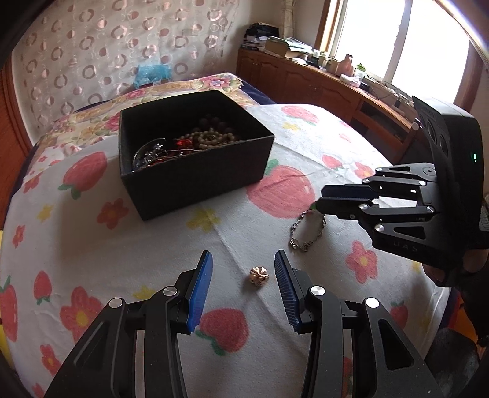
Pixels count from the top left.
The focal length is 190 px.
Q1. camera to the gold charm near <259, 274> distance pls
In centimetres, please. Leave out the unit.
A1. 13

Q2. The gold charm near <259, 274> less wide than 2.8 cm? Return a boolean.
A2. True

